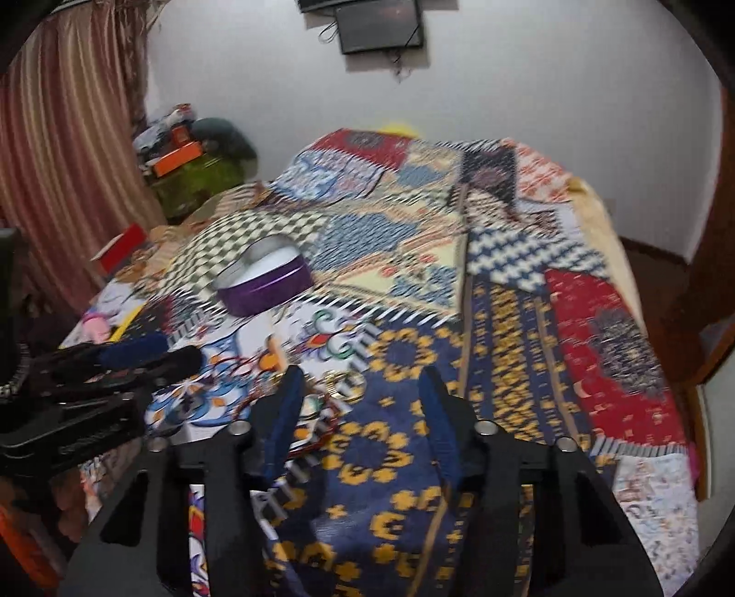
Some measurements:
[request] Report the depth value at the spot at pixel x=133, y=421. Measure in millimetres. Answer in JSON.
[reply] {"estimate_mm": 85}
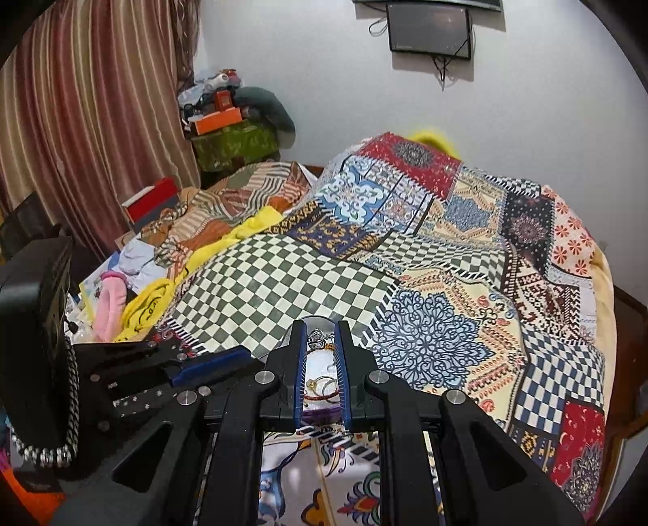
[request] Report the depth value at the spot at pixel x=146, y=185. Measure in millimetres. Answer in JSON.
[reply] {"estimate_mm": 1397}
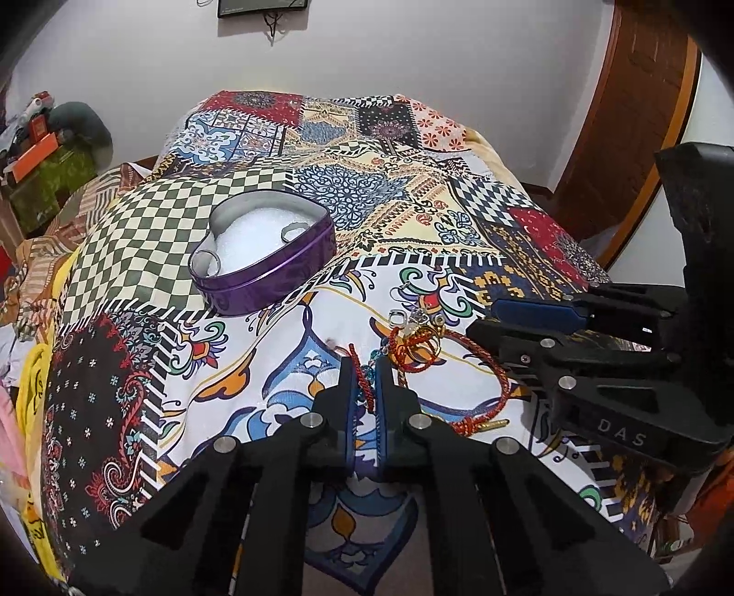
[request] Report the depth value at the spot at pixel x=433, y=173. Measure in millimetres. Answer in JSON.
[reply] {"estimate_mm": 281}
